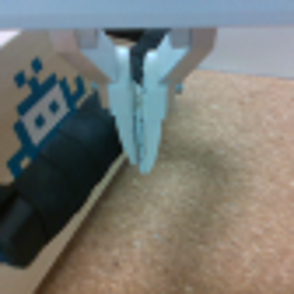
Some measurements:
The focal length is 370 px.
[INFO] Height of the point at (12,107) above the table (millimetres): 163
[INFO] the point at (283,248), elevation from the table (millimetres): 0
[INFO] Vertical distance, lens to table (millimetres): 268
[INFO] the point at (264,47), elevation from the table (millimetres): 34
